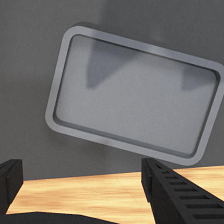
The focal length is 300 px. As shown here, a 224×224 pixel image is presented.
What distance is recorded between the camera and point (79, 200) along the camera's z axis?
287 millimetres

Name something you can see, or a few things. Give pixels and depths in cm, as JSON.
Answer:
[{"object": "tray", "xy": [135, 95], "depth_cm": 26.3}]

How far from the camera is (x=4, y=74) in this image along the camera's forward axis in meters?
0.264

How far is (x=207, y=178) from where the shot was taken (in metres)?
0.281

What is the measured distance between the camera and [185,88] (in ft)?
0.857

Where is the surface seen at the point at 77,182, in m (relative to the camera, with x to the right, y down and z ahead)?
(-0.033, 0.068, 0.283)

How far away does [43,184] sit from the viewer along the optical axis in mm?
284

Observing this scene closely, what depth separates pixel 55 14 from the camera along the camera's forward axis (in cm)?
25.4

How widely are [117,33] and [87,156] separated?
11.4 cm

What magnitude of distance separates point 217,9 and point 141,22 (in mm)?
65

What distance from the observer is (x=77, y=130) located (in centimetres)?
26.1

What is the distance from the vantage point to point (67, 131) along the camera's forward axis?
0.261 metres

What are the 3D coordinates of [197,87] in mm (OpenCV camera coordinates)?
(75, -21, 261)
